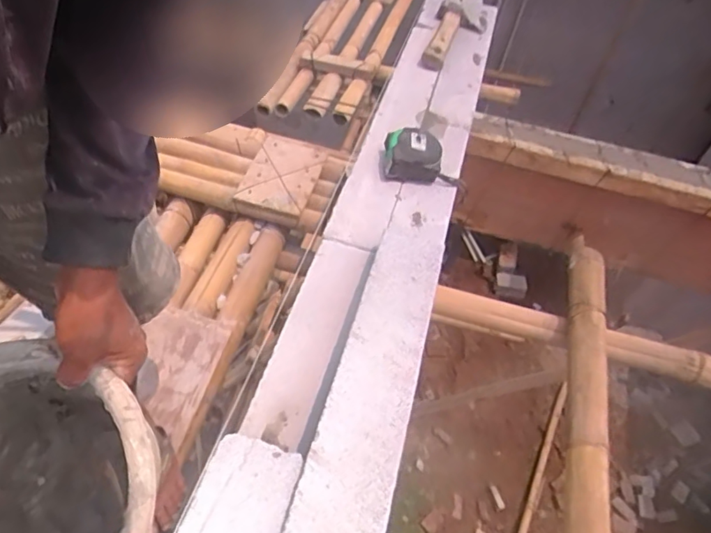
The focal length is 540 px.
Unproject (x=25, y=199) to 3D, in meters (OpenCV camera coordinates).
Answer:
(-0.319, -0.065, 0.494)

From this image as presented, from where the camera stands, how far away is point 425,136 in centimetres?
76.5

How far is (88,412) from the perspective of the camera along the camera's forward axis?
1.814 ft

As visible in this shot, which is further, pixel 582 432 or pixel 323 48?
pixel 323 48

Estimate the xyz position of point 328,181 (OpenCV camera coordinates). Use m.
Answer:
(-0.067, -0.210, 1.331)

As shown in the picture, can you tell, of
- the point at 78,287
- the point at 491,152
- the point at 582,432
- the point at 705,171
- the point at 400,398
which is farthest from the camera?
the point at 491,152

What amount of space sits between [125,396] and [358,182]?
17.09 inches

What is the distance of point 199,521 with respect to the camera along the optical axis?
399mm

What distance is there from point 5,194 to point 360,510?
42.6 cm

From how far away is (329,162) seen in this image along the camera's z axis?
1.391 meters

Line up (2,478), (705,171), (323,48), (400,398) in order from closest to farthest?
(400,398)
(2,478)
(705,171)
(323,48)

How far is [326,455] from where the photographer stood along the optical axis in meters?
0.433

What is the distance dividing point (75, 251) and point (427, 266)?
0.361 metres

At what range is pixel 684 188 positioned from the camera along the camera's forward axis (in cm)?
148.4

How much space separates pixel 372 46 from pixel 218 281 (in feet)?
4.357

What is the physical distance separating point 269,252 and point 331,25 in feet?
4.226

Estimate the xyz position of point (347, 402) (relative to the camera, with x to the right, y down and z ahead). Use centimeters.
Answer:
(-0.7, 11.9, 47.0)

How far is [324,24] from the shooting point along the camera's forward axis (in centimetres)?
217.7

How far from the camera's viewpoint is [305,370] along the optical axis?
0.560 meters

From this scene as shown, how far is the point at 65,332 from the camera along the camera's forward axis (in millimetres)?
409

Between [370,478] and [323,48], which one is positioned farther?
[323,48]

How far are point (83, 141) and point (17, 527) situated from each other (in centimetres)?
41.7

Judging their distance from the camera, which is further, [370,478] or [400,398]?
[400,398]
